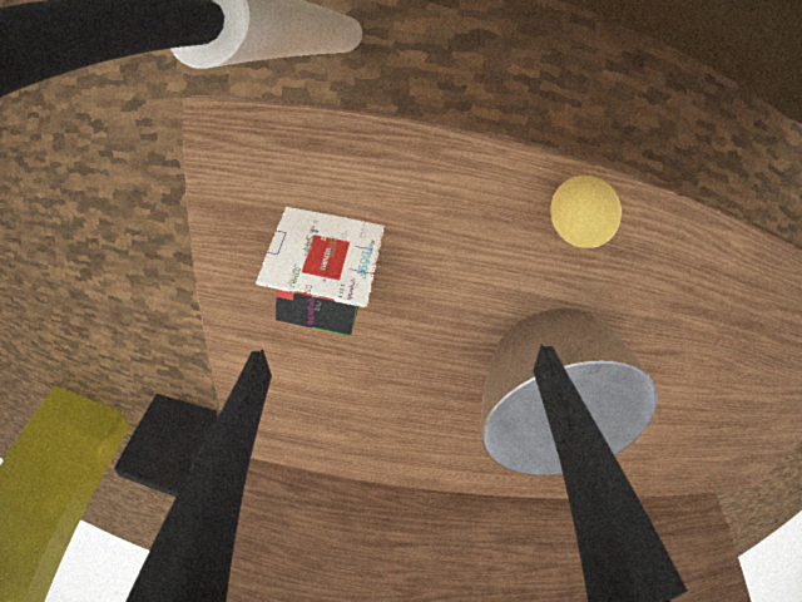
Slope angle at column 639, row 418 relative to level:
87 deg
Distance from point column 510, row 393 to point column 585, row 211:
0.181 m
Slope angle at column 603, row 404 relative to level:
76 deg
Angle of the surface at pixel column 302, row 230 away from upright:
25 deg
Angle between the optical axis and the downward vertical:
35 deg
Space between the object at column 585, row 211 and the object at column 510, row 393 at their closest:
0.087 m
